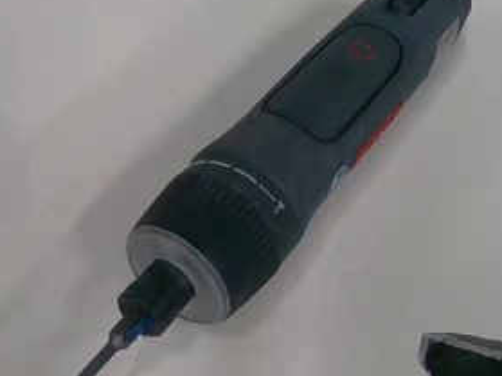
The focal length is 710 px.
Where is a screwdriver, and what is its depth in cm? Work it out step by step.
Location: (229, 220)
Edge pixels: (149, 205), (246, 302)
Apparent span = √((246 − 149)² + (302 − 205)²) = 137 px
Real span ≈ 3.6 cm
Depth = focal length × real span ÷ apparent span = 710 × 3.6 ÷ 137 = 18.7 cm
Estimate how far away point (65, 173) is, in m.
0.218
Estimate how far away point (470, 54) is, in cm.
25.1
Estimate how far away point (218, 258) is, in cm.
17.5
